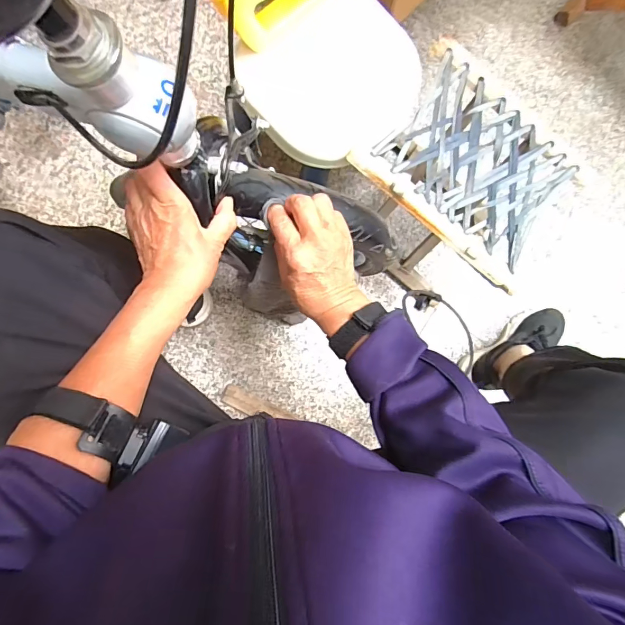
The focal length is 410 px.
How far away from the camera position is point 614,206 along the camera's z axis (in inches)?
33.47

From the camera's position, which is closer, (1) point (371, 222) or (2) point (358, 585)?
(2) point (358, 585)

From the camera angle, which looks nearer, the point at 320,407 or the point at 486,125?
the point at 486,125

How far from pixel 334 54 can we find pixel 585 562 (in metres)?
0.60

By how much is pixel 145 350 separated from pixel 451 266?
635 millimetres

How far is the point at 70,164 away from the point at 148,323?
0.55 meters

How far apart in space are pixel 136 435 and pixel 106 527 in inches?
4.11

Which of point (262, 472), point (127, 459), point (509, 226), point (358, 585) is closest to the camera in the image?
point (358, 585)

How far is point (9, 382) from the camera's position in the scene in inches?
12.10

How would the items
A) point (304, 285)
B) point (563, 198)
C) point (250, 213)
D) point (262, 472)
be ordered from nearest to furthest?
1. point (262, 472)
2. point (304, 285)
3. point (250, 213)
4. point (563, 198)

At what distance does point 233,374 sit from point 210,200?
1.348 ft

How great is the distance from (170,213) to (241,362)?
0.43m

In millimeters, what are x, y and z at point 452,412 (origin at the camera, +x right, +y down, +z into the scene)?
(105, 75, 307)

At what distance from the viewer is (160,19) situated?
2.426ft

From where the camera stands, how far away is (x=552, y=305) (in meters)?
0.82

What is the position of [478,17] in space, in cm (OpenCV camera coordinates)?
(33.6, -59.8, 83.1)

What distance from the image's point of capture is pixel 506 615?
0.525ft

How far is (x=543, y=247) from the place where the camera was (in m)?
0.82

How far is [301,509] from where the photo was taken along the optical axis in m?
0.18

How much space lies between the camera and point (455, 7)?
2.702 feet

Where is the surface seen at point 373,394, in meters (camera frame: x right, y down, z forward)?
(0.052, 0.071, 0.352)

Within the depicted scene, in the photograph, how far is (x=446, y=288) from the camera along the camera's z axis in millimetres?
811

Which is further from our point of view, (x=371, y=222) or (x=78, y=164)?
(x=78, y=164)
